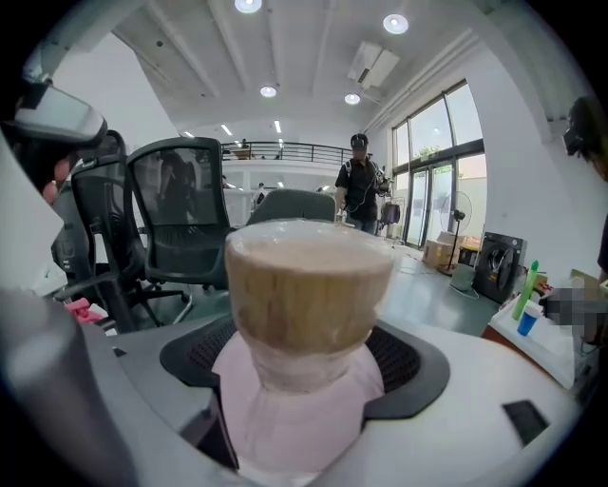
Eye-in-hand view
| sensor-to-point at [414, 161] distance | 3.2m |
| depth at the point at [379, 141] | 4.2m |
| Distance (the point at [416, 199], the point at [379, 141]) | 2.6m |
